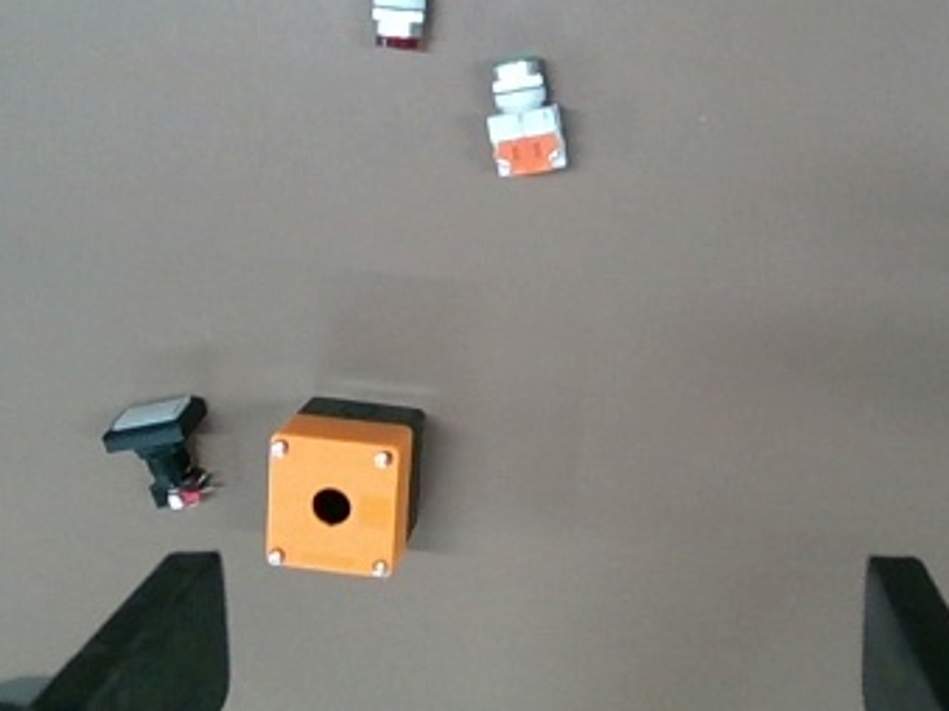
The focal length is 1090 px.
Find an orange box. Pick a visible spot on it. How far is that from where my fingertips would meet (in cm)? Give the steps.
Where the fingertips would meet: pixel (545, 618), depth ≈ 16.4 cm
Orange box: pixel (345, 454), depth ≈ 59.1 cm
Ahead = object depth − fingertip depth = 59.1 − 16.4 = 42.7 cm
Right of the fingertips ≈ -13.6 cm
Down from the fingertips ≈ 7.3 cm
Straight-line distance = √(ahead² + right² + down²) = √(42.7² + (-13.6)² + 7.3²) = 45.4 cm
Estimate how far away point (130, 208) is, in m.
0.635
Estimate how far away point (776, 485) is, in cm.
64.1
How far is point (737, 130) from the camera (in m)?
0.609
